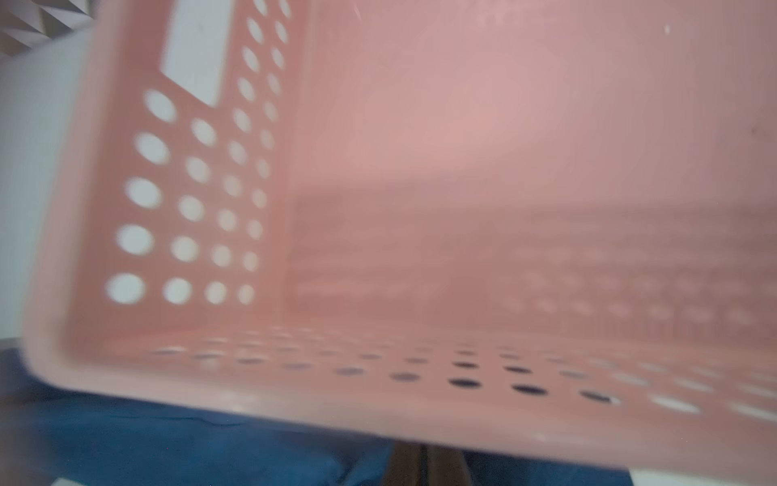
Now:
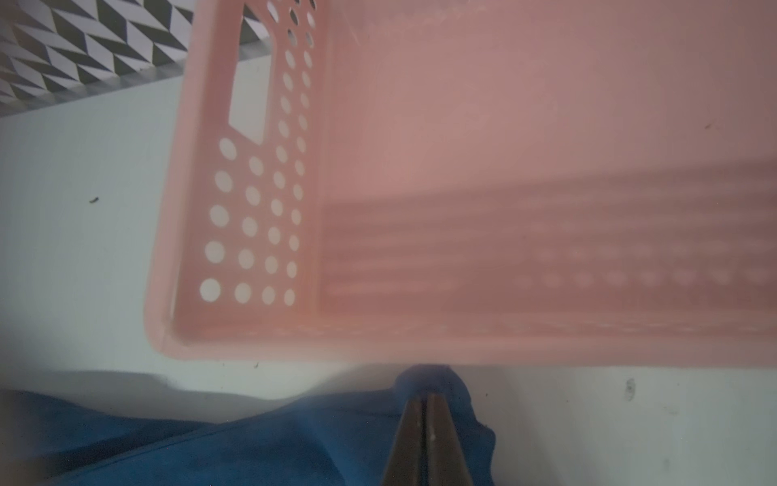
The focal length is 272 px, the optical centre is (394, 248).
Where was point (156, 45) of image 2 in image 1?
out of view
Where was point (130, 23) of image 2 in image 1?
out of view
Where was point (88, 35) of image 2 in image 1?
out of view
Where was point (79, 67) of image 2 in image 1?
out of view
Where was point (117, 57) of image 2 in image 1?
out of view
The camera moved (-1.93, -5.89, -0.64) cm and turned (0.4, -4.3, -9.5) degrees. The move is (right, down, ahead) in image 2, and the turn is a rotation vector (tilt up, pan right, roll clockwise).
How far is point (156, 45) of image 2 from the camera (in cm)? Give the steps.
In image 1: out of view, so can't triangulate
Estimated depth: about 23.8 cm
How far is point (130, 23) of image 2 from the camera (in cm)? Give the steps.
In image 1: out of view, so can't triangulate
Estimated depth: about 22.3 cm
